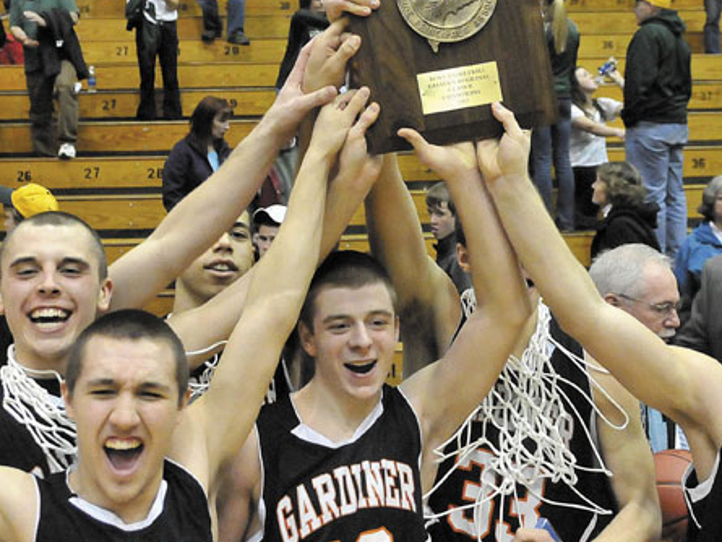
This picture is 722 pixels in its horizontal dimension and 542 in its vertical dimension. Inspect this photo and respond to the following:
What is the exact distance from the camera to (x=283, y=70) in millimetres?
9345

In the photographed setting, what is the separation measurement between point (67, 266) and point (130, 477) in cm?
61

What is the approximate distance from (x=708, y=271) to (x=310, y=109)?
1396 millimetres

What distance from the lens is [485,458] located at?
3.50 meters

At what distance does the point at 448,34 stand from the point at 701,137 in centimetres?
966

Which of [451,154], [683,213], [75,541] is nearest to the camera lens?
[75,541]

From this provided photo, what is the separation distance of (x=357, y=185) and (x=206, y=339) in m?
0.54

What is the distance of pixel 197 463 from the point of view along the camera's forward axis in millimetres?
2931

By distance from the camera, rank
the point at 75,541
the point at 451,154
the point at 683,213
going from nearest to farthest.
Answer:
the point at 75,541
the point at 451,154
the point at 683,213

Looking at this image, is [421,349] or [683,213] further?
[683,213]

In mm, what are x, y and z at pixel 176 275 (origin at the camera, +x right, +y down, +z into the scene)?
(-450, 10, 3505)

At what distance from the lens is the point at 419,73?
3.17 meters

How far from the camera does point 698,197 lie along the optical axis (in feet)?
37.0

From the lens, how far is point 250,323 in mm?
3102

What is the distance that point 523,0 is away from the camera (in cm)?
319

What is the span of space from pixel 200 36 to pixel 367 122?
10.4 m

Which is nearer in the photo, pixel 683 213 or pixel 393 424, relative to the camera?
pixel 393 424

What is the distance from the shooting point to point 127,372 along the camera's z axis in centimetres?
270

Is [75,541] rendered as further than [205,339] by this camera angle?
No

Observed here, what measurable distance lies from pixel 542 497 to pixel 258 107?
29.6 feet

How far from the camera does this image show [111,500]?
2.73 m

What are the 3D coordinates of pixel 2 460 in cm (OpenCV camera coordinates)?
(-73, 38, 295)

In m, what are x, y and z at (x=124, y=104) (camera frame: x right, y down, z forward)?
(-2.02, -1.41, 12.21)
